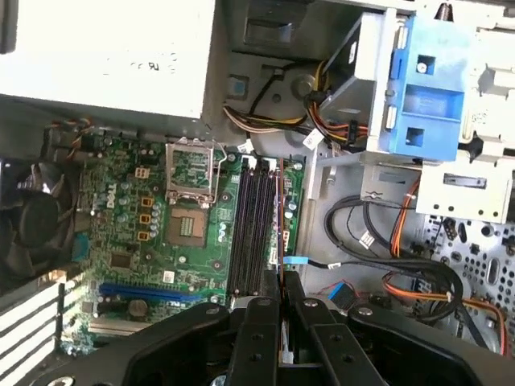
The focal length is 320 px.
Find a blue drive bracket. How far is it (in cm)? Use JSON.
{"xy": [430, 71], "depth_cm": 19.1}
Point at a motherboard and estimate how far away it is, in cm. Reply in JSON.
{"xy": [181, 212], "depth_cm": 34.1}
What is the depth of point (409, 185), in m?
0.306
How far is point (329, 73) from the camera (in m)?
0.279
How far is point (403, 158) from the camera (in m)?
0.205
